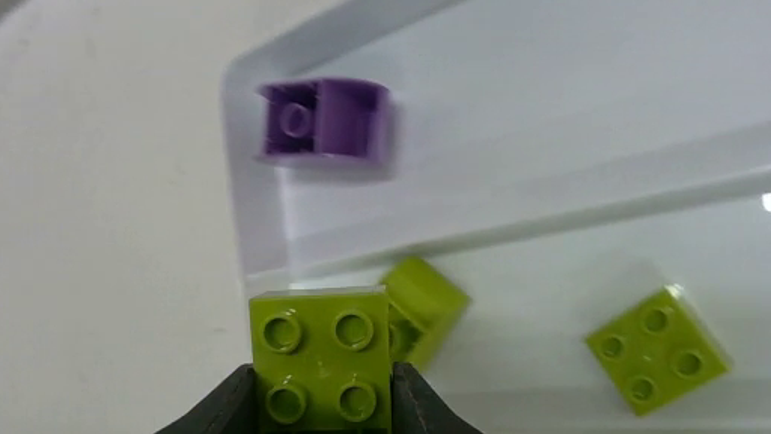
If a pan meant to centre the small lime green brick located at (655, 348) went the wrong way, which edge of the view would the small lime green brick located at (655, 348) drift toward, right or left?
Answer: right
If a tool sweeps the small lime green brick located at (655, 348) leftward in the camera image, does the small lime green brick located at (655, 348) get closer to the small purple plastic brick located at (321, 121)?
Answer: yes
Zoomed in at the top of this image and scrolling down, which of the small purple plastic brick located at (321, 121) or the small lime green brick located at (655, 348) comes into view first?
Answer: the small purple plastic brick
